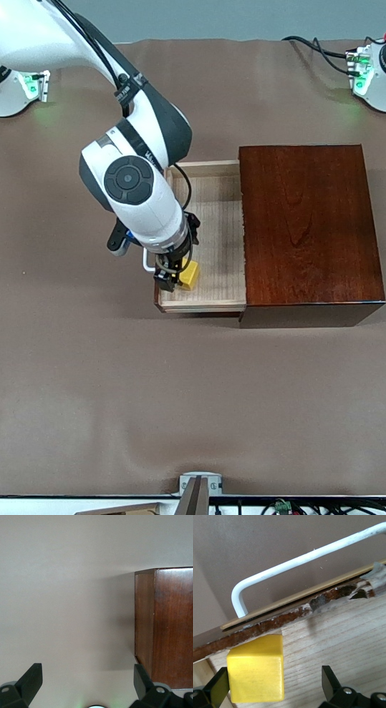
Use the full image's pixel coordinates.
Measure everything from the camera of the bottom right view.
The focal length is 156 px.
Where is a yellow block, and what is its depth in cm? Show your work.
Pixel: (256, 674)
Endpoints: (227, 669), (283, 667)
Apparent span = sqrt((283 - 227)**2 + (669 - 667)**2) = 56 px
Physical span ~ 4.7 cm
Distance from the camera = focal length * physical span / apparent span = 156 * 4.7 / 56 = 13.1 cm
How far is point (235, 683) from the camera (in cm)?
13.3
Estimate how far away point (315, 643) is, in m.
0.192
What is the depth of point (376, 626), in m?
0.190
